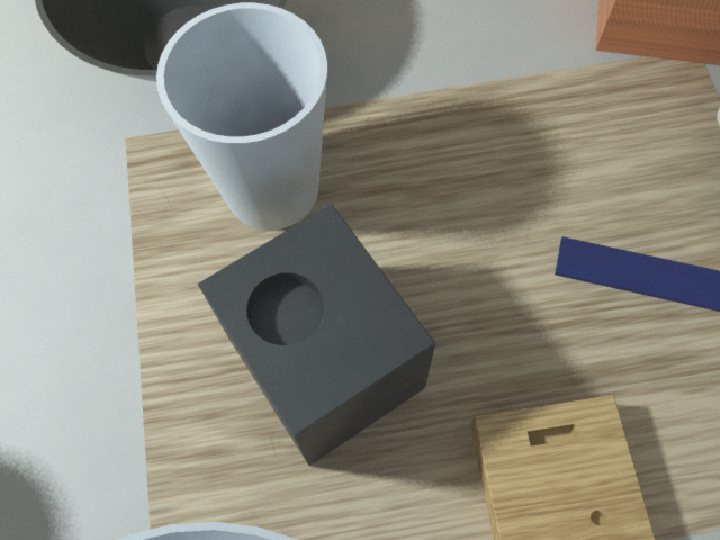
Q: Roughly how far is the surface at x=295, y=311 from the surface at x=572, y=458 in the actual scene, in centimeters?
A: 13.7
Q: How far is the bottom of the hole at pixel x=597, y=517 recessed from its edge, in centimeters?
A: 0.4
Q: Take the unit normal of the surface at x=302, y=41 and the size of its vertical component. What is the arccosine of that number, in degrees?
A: 84
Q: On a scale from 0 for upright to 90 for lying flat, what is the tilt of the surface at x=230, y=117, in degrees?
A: 6
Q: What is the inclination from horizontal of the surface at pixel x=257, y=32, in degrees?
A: 84
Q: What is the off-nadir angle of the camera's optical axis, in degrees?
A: 23
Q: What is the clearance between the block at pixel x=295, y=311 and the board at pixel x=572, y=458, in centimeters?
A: 2.7
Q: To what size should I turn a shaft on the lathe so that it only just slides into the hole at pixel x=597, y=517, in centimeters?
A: 0.6
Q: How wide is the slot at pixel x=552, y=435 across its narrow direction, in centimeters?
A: 0.7
